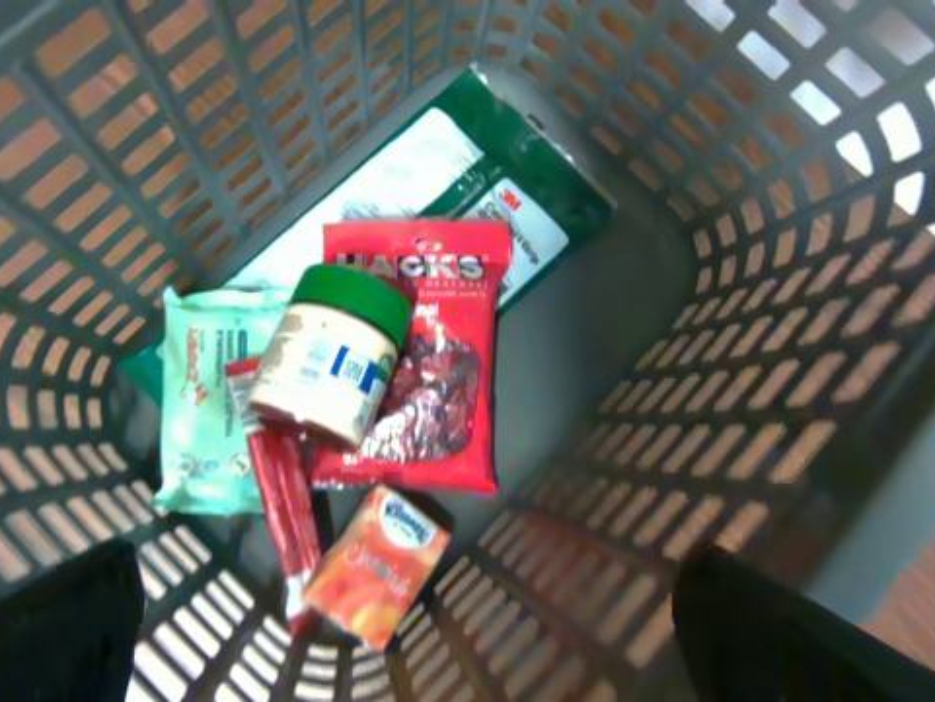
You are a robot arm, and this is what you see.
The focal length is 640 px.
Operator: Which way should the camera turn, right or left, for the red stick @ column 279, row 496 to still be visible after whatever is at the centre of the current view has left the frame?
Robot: left
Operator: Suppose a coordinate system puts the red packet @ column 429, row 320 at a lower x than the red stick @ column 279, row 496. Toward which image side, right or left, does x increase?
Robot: left
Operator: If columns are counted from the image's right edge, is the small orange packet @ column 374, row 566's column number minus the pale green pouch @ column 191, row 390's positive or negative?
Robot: negative
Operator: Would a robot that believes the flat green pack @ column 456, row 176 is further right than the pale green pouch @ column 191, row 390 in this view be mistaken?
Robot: no
